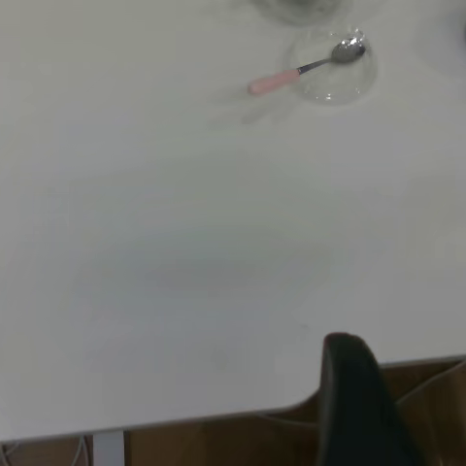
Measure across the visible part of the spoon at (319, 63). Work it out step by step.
Actual size ≈ 12.3 cm
Edge pixels: (253, 94), (363, 43)
Size in the image = sqrt((363 - 253)^2 + (94 - 43)^2) = 121 px
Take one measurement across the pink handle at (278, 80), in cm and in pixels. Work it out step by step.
Actual size ≈ 5.1 cm
Edge pixels: (248, 90), (298, 74)
Size in the image = sqrt((298 - 248)^2 + (90 - 74)^2) = 52 px
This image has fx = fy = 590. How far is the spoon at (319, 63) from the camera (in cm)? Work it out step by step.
Depth = focal length * actual size / size in the image = 590 * 12.3 / 121 = 60.0 cm
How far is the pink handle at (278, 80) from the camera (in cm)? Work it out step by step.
Depth = focal length * actual size / size in the image = 590 * 5.1 / 52 = 57.9 cm
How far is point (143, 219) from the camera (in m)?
0.52
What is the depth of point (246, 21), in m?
0.61
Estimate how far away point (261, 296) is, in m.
0.49
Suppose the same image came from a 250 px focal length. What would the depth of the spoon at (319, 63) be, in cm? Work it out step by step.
Depth = focal length * actual size / size in the image = 250 * 12.3 / 121 = 25.4 cm
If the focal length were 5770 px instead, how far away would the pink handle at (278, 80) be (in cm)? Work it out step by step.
Depth = focal length * actual size / size in the image = 5770 * 5.1 / 52 = 565.9 cm
